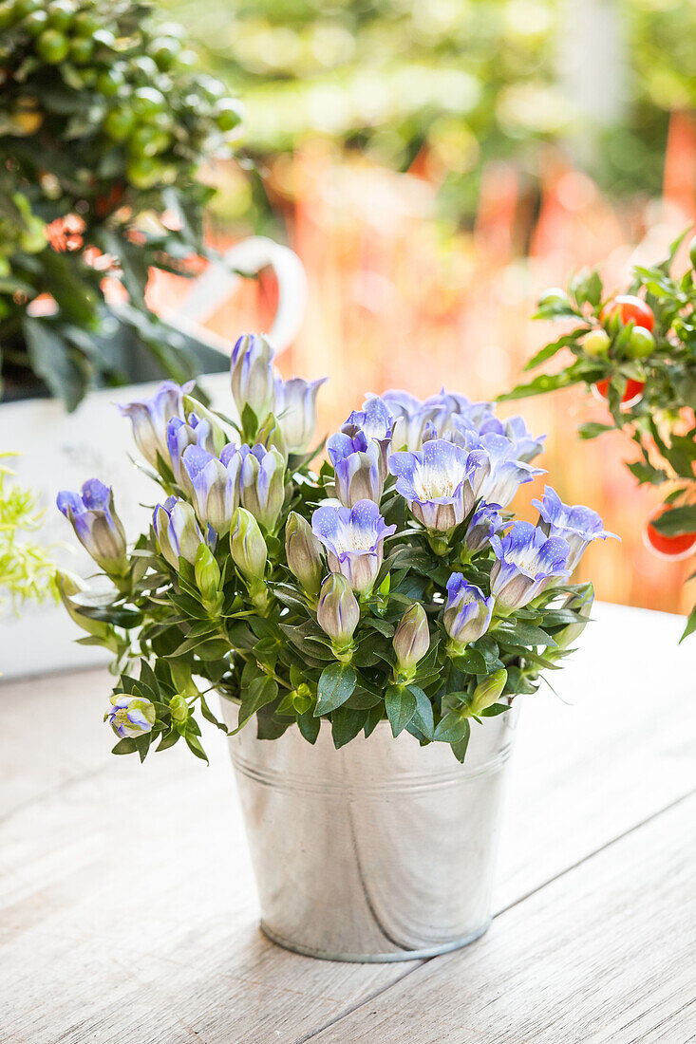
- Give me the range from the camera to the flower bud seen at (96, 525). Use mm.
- 786 millimetres
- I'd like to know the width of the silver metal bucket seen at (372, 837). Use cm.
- 12.2 centimetres
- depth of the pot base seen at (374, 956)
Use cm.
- 80.9 centimetres
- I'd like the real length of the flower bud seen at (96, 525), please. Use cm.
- 4.7 centimetres
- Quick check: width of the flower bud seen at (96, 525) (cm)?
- 2.2 centimetres
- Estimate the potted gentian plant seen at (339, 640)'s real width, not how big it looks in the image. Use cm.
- 24.6 centimetres
